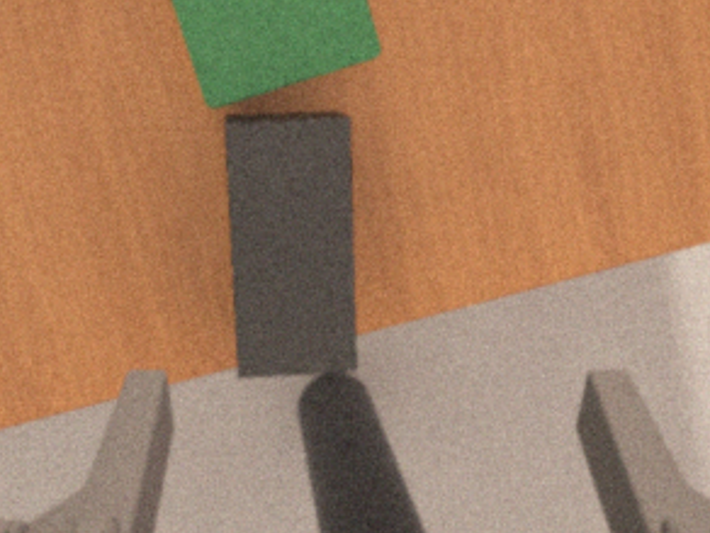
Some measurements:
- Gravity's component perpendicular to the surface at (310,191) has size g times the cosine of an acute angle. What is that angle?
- 0 deg
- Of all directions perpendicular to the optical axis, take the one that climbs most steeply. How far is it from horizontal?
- 16 deg
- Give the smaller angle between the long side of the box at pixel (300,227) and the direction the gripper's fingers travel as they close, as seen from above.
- 88 deg
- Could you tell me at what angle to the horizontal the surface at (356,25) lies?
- 0 deg
